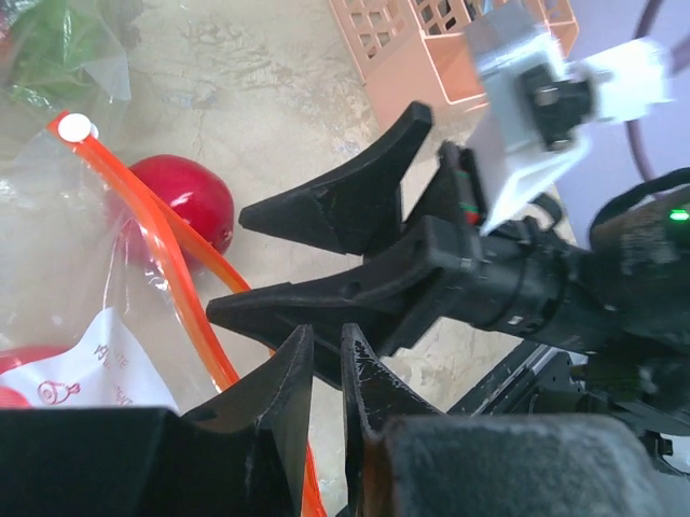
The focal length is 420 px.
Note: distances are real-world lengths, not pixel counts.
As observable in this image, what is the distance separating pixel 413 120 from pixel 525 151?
0.064 m

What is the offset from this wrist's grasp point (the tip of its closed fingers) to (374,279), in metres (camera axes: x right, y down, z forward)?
(0.017, -0.018, 0.011)

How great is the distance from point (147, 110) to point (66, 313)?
0.156 metres

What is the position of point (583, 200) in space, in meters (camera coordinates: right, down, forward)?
(0.359, -0.094, 0.641)

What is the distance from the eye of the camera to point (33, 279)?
25.4 centimetres

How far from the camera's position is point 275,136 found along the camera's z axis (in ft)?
1.204

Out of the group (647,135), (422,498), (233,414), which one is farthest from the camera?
(647,135)

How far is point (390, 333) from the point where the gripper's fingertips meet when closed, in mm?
34

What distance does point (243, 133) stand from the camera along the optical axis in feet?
1.148

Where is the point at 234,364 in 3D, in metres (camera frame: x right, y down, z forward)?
(-0.087, 0.077, 0.315)

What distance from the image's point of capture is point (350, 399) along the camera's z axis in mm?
83

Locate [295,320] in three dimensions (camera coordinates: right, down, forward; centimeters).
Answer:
(-2.5, 2.7, 19.1)

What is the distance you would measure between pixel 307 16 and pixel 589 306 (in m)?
0.371

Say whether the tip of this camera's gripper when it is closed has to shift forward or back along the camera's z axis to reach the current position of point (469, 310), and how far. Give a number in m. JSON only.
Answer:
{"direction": "forward", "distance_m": 0.050}

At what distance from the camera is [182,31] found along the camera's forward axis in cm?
33.4

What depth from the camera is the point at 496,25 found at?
0.146m

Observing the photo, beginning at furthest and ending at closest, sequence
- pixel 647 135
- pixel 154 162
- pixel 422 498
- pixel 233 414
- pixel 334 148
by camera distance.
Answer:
1. pixel 647 135
2. pixel 334 148
3. pixel 154 162
4. pixel 233 414
5. pixel 422 498

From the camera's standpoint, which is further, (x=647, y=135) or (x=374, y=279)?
(x=647, y=135)

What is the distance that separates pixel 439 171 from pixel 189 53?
258 millimetres

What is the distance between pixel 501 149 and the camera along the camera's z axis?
0.517 ft

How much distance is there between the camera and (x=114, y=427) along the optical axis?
32mm

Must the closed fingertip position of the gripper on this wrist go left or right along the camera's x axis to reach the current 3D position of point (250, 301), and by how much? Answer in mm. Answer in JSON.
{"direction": "left", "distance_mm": 37}

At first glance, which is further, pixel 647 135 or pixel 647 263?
pixel 647 135

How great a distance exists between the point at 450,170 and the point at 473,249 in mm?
46

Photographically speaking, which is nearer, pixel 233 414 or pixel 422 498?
pixel 422 498

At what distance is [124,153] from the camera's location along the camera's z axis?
0.295 metres

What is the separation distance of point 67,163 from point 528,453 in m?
0.325
